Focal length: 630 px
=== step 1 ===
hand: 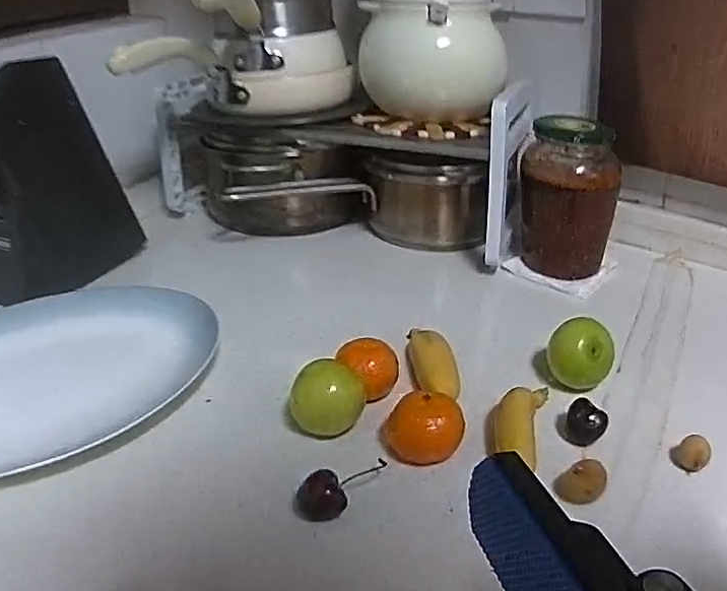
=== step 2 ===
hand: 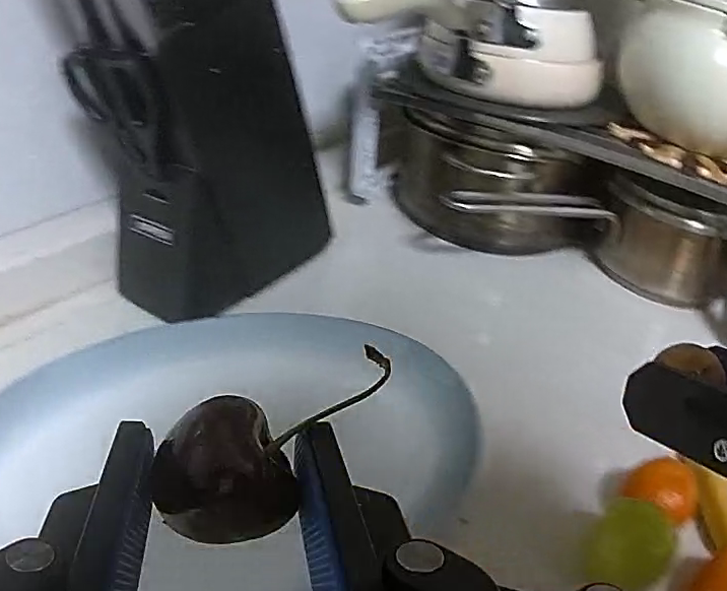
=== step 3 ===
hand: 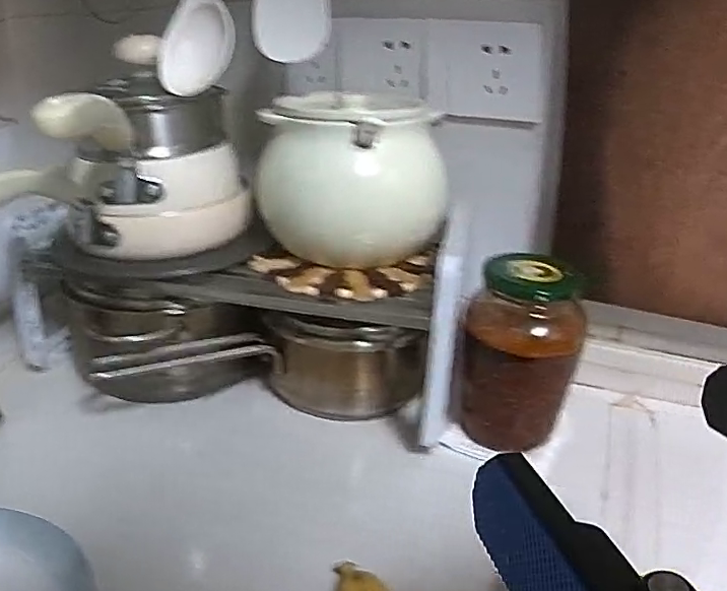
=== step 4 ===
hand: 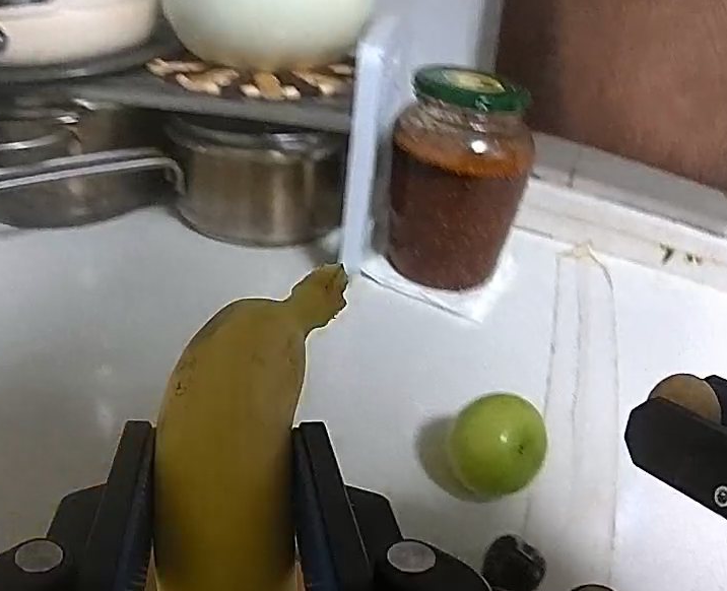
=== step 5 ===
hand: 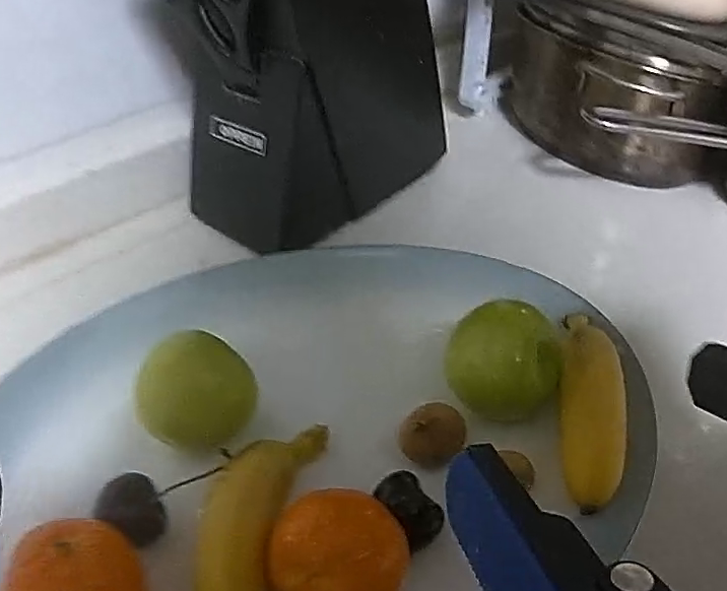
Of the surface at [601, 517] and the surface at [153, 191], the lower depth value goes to the surface at [601, 517].
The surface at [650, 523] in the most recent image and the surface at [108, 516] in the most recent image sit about 22.0 centimeters from each other.
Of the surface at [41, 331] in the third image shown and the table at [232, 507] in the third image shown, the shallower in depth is the table at [232, 507] in the third image shown.
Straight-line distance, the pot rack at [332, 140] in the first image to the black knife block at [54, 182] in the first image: 27.2 centimeters.
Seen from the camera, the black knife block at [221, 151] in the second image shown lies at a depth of 37.9 centimeters.
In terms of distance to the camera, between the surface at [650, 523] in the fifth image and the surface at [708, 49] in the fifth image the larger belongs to the surface at [708, 49] in the fifth image.
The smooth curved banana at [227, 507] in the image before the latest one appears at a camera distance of 9.4 centimeters.
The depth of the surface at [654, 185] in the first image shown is 65.2 centimeters.
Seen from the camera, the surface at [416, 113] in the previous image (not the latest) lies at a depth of 40.2 centimeters.
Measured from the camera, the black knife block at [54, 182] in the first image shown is 51.3 centimeters away.
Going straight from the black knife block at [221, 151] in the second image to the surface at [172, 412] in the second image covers 16.5 centimeters.
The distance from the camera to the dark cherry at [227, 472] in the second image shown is 10.5 centimeters.
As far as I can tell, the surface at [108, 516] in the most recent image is 19.5 centimeters from the camera.
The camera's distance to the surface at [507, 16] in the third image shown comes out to 51.0 centimeters.
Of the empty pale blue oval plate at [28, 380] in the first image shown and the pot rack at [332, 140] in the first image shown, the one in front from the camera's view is the empty pale blue oval plate.
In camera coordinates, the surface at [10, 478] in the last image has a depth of 21.5 centimeters.
